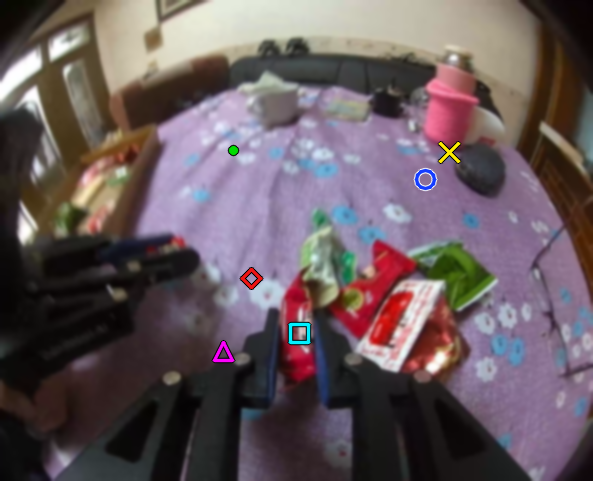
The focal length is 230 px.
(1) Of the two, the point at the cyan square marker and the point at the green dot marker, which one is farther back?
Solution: point at the green dot marker
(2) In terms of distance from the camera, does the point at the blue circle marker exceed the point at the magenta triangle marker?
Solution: Yes
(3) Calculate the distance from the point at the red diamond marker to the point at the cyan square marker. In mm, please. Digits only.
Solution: 68
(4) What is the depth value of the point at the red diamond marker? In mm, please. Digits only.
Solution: 163
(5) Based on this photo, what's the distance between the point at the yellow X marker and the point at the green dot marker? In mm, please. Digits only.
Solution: 336
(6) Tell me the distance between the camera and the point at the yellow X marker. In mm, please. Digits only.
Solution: 277
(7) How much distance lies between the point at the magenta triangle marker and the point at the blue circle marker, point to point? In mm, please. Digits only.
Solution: 268
